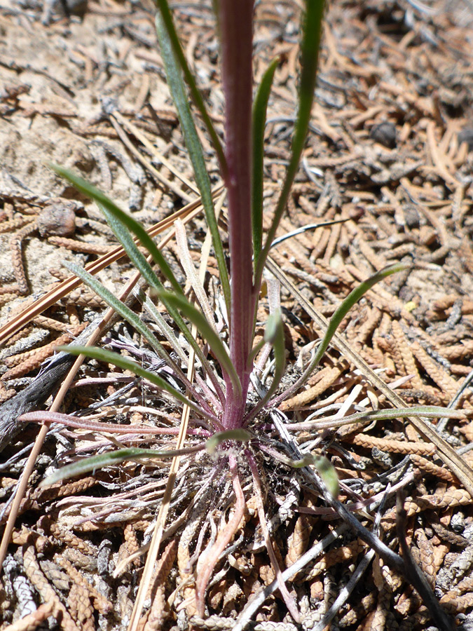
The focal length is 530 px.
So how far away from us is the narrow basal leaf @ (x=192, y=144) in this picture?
That's 6.3 cm.
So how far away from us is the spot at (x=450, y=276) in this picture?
That's 10.6 cm.
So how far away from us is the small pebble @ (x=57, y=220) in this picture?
That's 9.3 cm.
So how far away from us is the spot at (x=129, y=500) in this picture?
That's 7.0 cm.
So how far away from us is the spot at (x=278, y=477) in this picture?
That's 7.4 cm.
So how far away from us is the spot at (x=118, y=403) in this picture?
That's 7.8 cm.
